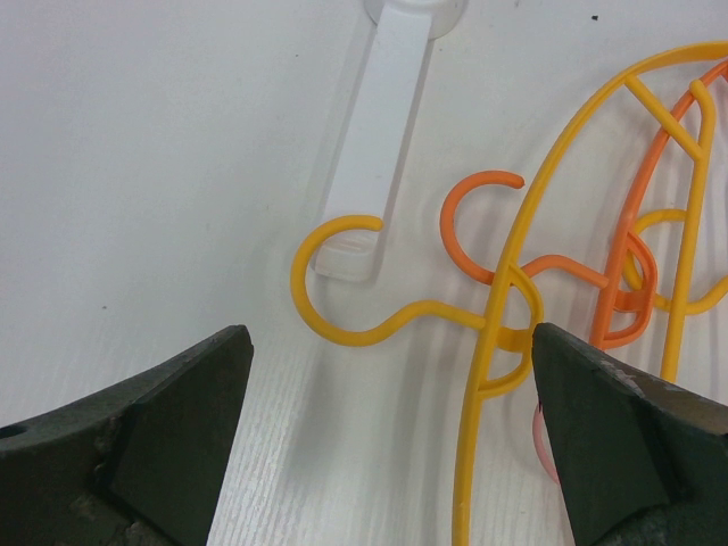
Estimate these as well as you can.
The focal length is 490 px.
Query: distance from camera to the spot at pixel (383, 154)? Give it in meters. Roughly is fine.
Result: approx. 0.25 meters
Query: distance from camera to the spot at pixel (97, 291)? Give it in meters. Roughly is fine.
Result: approx. 0.25 meters
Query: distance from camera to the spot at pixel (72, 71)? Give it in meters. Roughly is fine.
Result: approx. 0.29 meters
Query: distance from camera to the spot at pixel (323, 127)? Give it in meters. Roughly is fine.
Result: approx. 0.28 meters
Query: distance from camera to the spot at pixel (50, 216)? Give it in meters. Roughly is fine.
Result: approx. 0.26 meters
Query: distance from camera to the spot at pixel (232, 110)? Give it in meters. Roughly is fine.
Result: approx. 0.28 meters
